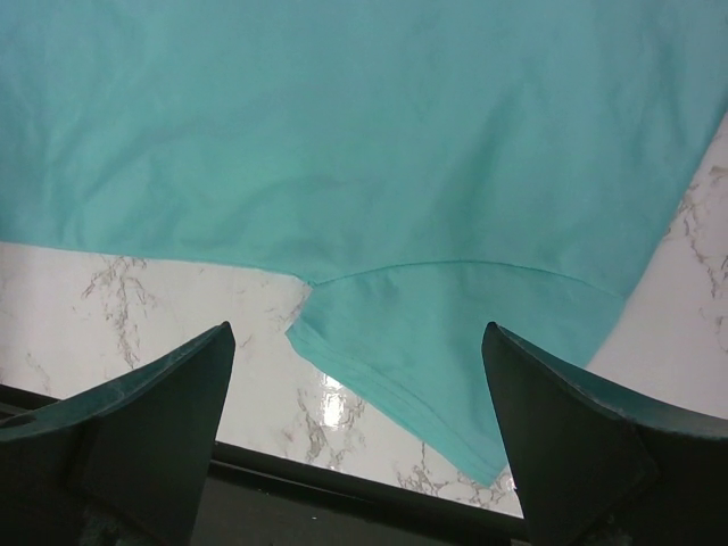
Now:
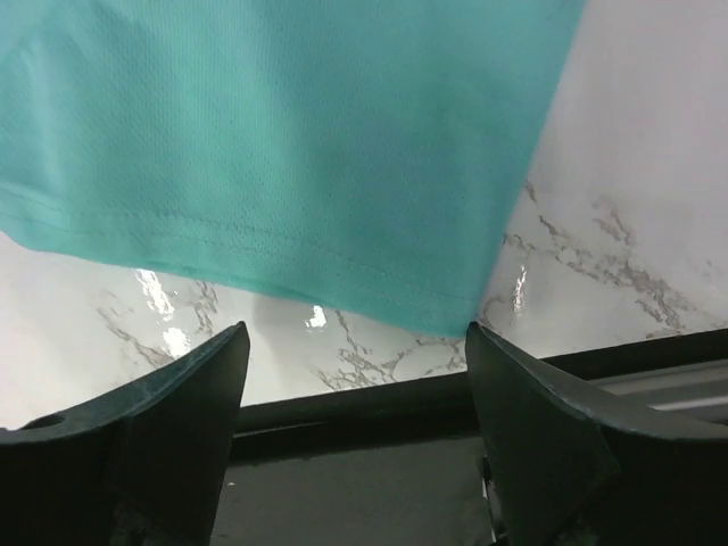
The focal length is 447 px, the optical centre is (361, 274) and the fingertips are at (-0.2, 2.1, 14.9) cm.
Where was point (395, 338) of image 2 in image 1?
[447, 470]
